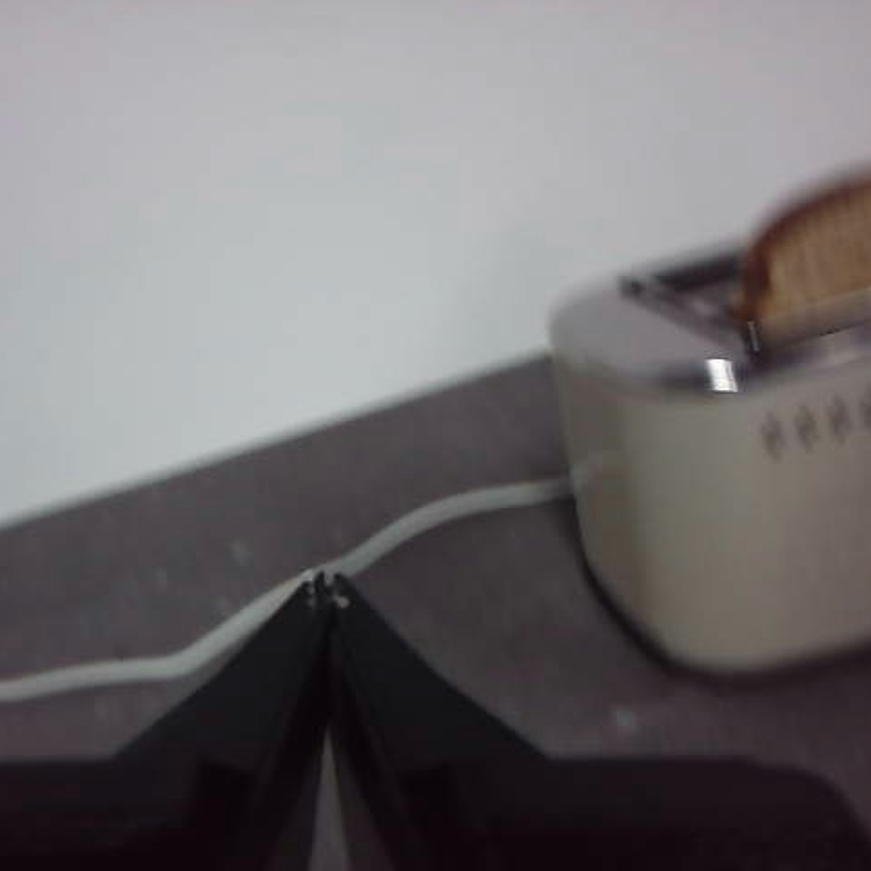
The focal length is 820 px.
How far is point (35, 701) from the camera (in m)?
0.556
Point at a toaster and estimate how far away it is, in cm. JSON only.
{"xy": [733, 461], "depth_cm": 33.8}
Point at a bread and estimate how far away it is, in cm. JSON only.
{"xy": [817, 267], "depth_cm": 33.5}
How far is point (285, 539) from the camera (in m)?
0.649
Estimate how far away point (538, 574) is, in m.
0.530
